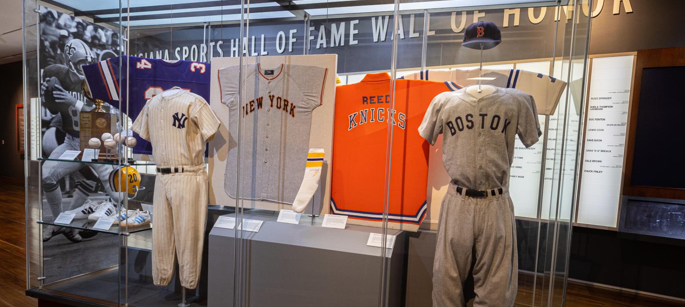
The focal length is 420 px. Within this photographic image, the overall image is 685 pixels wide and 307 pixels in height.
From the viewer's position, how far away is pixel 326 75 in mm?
2419

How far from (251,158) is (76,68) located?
1.43 meters

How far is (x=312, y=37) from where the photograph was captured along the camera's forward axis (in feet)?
8.13

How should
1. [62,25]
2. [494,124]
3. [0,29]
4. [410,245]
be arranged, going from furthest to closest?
[0,29]
[62,25]
[410,245]
[494,124]

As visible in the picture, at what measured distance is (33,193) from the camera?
283 centimetres

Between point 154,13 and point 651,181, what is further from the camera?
point 651,181

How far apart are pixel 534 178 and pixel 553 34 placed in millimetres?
707

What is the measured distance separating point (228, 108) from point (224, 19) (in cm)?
53

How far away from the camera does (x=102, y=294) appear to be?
2.74m

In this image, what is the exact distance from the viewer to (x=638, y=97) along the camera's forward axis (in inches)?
133

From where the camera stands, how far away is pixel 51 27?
2768mm

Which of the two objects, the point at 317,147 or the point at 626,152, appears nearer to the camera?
the point at 317,147

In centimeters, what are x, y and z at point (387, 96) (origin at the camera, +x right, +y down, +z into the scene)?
(25, -32, 233)

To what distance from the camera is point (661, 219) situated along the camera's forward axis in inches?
127

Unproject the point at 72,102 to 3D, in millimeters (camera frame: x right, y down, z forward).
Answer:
(-1844, -346, 2830)

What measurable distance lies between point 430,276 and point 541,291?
1.77 ft

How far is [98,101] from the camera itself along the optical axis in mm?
2772

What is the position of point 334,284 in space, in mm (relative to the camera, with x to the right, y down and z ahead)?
(-41, 686, 2190)

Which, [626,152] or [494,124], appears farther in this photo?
[626,152]

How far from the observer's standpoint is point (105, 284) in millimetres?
2807

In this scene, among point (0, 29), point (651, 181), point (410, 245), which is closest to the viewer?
point (410, 245)

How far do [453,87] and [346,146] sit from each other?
0.67 meters

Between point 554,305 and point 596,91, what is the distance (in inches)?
88.0
